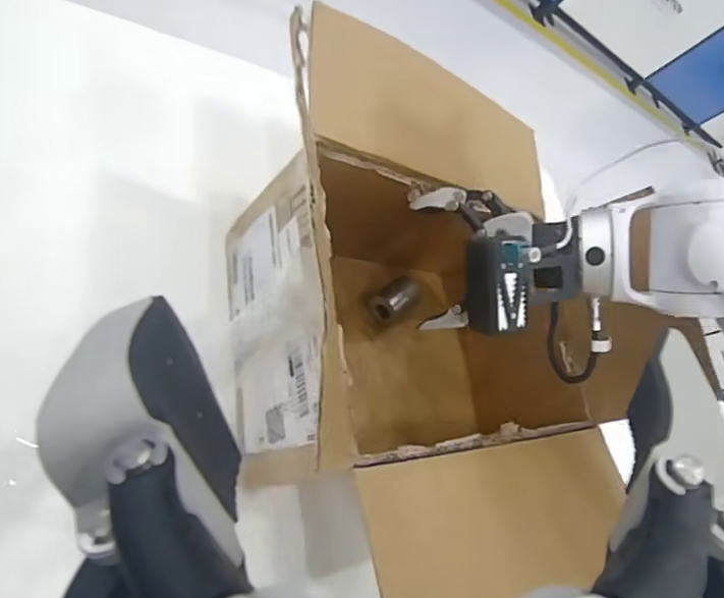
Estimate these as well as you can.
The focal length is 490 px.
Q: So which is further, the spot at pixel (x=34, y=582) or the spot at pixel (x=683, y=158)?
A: I'd go with the spot at pixel (x=683, y=158).
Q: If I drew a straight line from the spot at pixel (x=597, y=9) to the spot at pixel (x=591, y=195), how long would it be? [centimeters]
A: That's roughly 125.6cm.
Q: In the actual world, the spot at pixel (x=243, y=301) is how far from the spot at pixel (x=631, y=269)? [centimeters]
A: Around 32.7cm.
